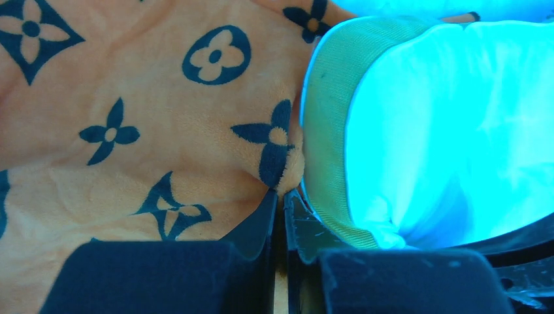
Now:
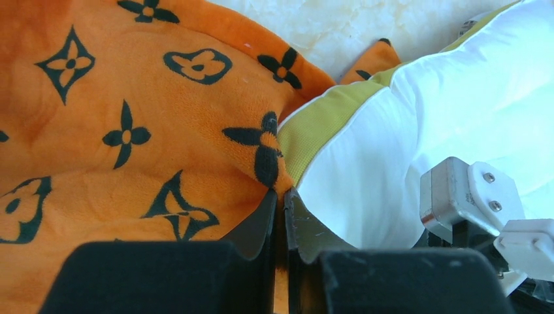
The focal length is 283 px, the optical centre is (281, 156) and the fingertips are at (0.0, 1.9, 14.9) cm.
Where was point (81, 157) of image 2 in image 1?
[48, 149]
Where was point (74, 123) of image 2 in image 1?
[43, 110]
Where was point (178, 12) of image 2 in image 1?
out of view
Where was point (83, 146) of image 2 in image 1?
[53, 137]
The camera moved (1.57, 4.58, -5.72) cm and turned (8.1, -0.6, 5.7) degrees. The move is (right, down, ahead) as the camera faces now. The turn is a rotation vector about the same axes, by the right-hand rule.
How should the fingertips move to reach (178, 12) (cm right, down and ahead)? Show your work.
In image 1: out of view, so can't triangulate
Depth ≈ 28.1 cm
Right of the camera ≈ -10.3 cm
Down from the camera ≈ -14.5 cm
From the fingertips = (right, down, depth) - fingertips = (-10.3, -14.5, 28.1) - (0.0, 1.9, 14.9) = (-10.3, -16.4, 13.2) cm
Between the fingers? no
